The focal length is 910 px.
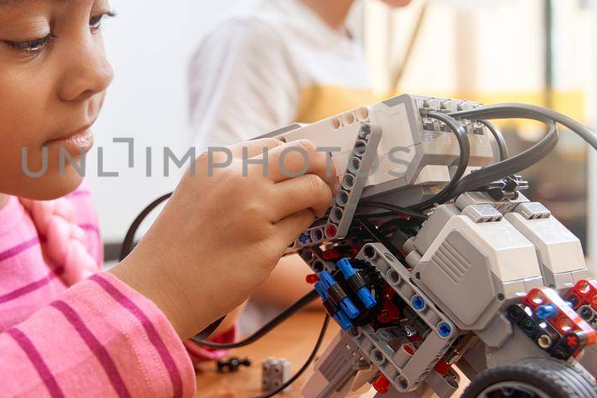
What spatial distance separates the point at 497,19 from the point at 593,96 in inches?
16.2

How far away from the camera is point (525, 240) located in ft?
1.83

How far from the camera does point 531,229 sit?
0.58 metres

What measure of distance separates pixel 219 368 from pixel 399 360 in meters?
0.28

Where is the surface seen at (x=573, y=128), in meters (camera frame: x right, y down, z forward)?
(0.18, -0.05, 0.61)

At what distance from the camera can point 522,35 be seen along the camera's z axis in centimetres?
316

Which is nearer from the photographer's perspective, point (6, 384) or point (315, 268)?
point (6, 384)

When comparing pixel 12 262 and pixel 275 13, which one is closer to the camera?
pixel 12 262

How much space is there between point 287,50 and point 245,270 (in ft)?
2.43

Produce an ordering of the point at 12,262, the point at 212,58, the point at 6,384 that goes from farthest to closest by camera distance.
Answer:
the point at 212,58
the point at 12,262
the point at 6,384

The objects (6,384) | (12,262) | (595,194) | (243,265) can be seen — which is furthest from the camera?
(595,194)

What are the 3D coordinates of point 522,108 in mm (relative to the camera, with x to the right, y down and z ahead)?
(151, -62, 628)

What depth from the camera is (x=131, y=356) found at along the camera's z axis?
0.51 meters

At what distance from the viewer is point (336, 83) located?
134 cm

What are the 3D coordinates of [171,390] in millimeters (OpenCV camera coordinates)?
(-73, 109, 517)

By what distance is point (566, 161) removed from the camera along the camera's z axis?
311cm

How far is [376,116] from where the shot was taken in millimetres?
595

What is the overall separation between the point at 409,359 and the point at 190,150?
1.24 feet

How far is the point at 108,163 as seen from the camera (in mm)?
1526

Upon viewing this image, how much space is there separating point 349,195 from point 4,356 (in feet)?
0.78

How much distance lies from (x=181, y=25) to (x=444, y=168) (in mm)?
1267

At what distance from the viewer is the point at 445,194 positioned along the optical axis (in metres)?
0.58

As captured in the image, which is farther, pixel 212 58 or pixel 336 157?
pixel 212 58
